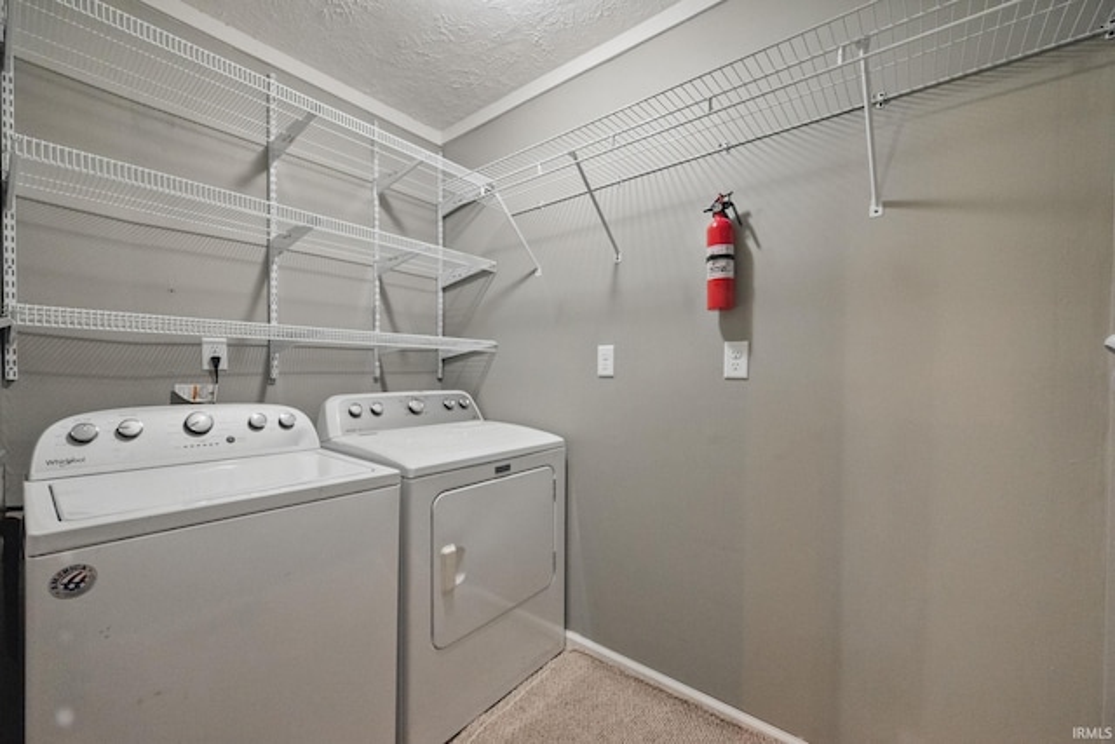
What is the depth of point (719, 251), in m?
1.431
